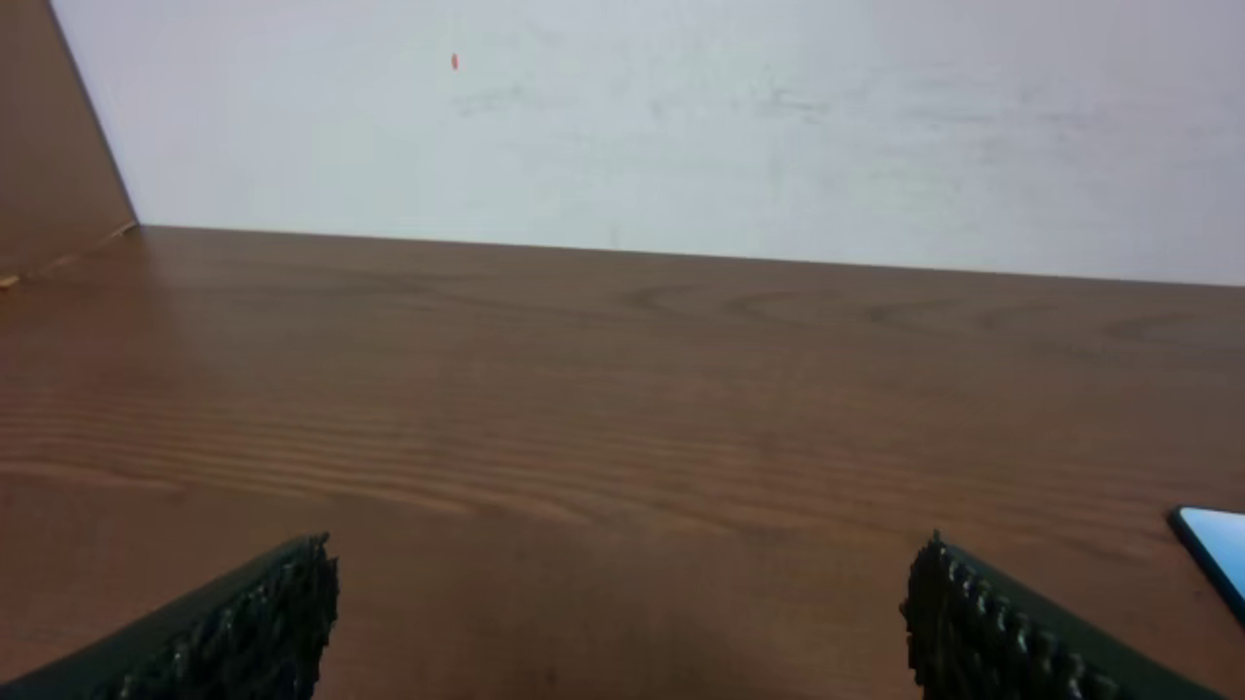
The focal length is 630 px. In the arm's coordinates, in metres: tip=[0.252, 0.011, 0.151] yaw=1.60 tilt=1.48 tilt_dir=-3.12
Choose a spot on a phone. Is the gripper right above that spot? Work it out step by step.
Phone: at (1209, 527)
Where the gripper would land: below the image
Gap right in the image ≈ 0.302 m
Gap up in the image ≈ 0.161 m
Image right, in the arm's axes = (cos(yaw), sin(yaw)) = (cos(1.60), sin(1.60)) = (-0.029, 1.000)
Image up, in the arm's axes = (-sin(yaw), cos(yaw)) = (-1.000, -0.029)
Move = gap right × image right + gap up × image up = 0.302 × (-0.029, 1.000) + 0.161 × (-1.000, -0.029) = (-0.170, 0.297) m
New position = tip + move = (0.252, 0.011) + (-0.170, 0.297) = (0.082, 0.308) m
Length of the move = √((-0.170)² + 0.297²) = 0.342 m
Lined up (within 0.02 m)? 0.342 ≥ 0.02, so no
